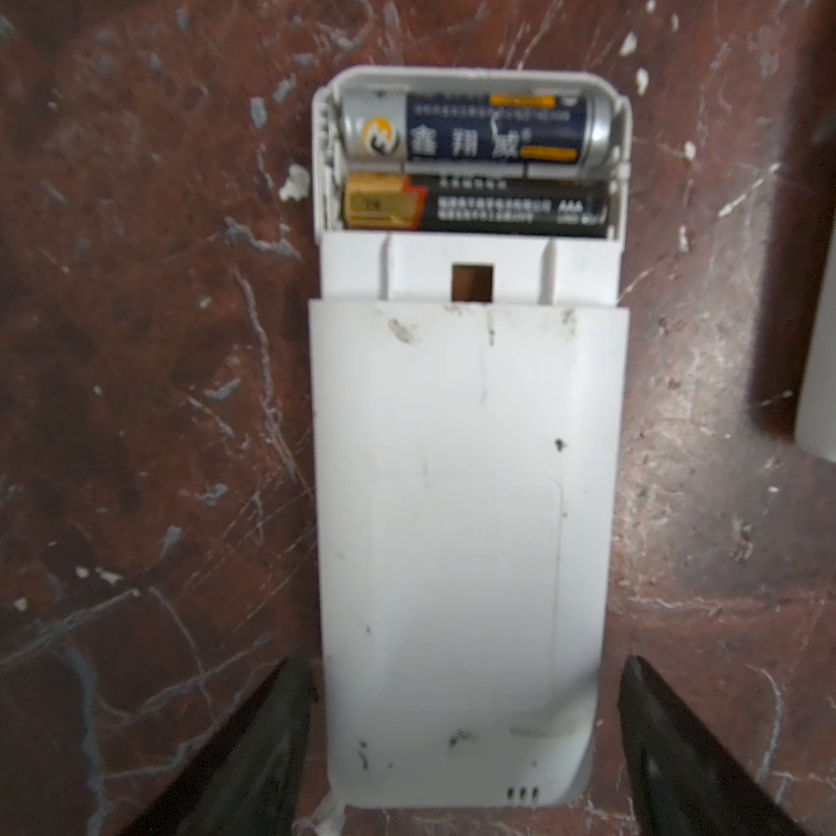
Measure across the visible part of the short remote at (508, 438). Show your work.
True span ~ 5.1 cm
Opposite edges: (314, 436), (618, 440)
Apparent span = sqrt((618 - 314)**2 + (440 - 436)**2) = 304 px
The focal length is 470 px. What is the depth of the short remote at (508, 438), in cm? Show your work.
Distance from the camera = focal length * true span / apparent span = 470 * 5.1 / 304 = 7.9 cm
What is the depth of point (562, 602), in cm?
8.3
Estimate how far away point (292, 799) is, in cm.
8.6
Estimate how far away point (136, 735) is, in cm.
10.8
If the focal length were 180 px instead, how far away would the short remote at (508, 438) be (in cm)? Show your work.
Distance from the camera = focal length * true span / apparent span = 180 * 5.1 / 304 = 3.0 cm
